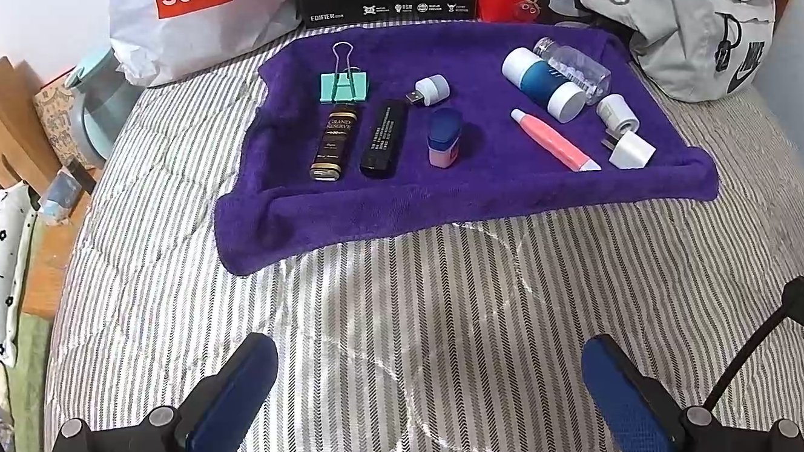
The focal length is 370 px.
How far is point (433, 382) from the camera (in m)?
0.198
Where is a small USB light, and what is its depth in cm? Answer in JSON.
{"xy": [433, 89], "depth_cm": 29.3}
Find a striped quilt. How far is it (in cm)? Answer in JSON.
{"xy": [436, 355], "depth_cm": 20.6}
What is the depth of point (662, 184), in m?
0.241
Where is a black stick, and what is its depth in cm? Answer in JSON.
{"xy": [384, 138], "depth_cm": 27.3}
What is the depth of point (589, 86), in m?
0.301
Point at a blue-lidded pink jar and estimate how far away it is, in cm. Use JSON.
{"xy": [444, 138], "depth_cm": 24.4}
